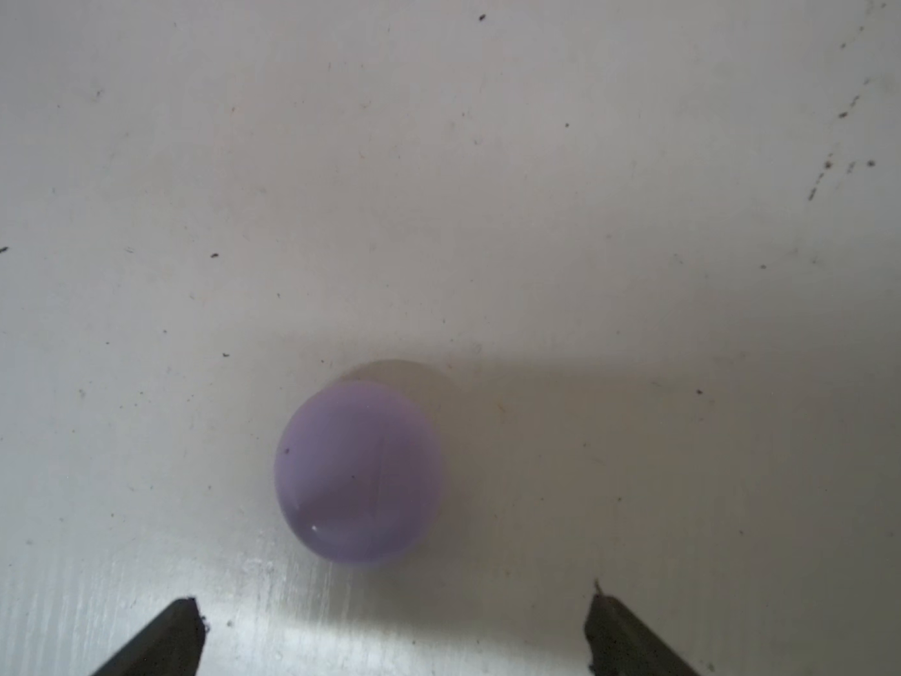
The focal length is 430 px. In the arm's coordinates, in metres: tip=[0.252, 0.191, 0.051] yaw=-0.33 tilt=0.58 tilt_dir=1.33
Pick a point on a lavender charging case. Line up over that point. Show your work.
Lavender charging case: pixel (360, 470)
Going straight down, the gripper lands at: (397, 563)
Gap right in the image ~ -0.011 m
Gap up in the image ~ 0.027 m
Image right, in the arm's axes = (cos(yaw), sin(yaw)) = (cos(-0.33), sin(-0.33)) = (0.946, -0.324)
Image up, in the arm's axes = (-sin(yaw), cos(yaw)) = (0.324, 0.946)
Move = gap right * image right + gap up * image up = -0.011 * (0.946, -0.324) + 0.027 * (0.324, 0.946) = (-0.002, 0.029) m
Goal = tip + move = (0.252, 0.191) + (-0.002, 0.029) = (0.250, 0.220) m
Length of the move = sqrt((-0.002)**2 + 0.029**2) = 0.029 m
Lined up already (within 0.02 m)? 0.029 >= 0.02, so no
